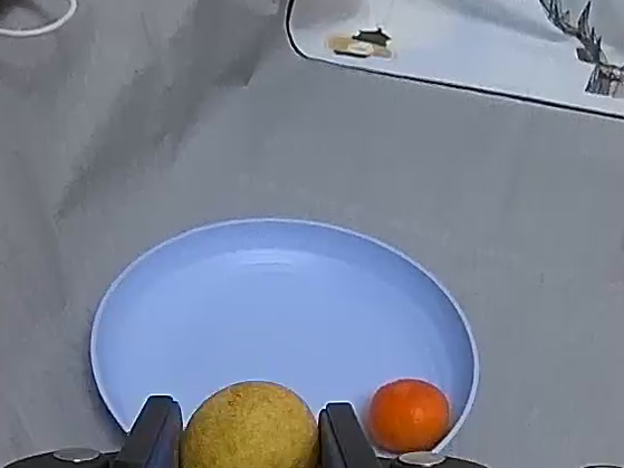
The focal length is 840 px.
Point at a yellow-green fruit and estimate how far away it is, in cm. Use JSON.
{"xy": [249, 450], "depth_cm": 12.7}
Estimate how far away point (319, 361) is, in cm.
43.8
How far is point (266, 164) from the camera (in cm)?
59.8
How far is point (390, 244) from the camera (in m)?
0.53
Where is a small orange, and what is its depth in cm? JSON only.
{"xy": [411, 414], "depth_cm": 37.9}
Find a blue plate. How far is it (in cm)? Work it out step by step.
Pixel: (317, 309)
Edges: (95, 317), (474, 340)
Apparent size = sqrt((474 - 95)**2 + (340 - 317)**2) = 380 px
Physical size ~ 19.9 cm
Distance = focal length * physical size / apparent size = 840 * 19.9 / 380 = 44.0 cm
